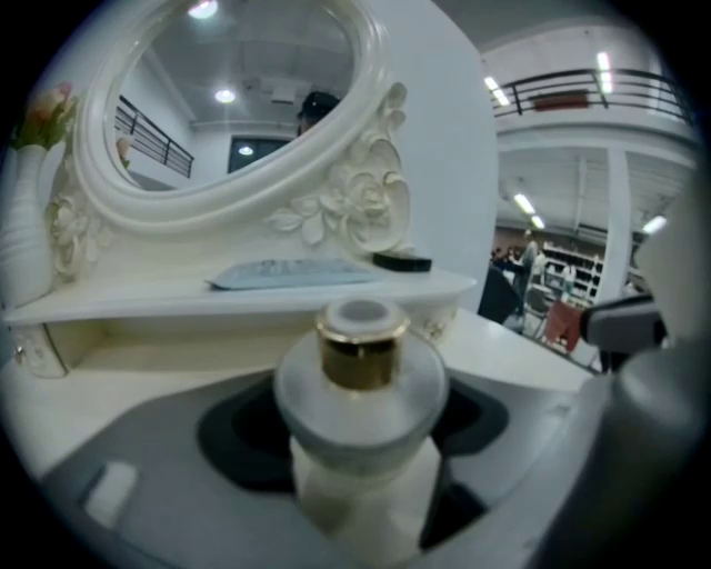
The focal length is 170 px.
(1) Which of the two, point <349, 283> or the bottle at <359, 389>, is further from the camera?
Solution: Point <349, 283>.
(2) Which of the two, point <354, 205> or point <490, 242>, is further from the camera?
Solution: Point <490, 242>.
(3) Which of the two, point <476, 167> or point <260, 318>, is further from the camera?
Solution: Point <476, 167>.
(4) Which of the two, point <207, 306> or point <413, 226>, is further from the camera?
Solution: Point <413, 226>.
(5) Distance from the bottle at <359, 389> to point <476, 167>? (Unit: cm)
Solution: Roughly 67.1 centimetres.
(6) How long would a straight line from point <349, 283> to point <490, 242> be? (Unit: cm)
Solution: Roughly 71.3 centimetres.
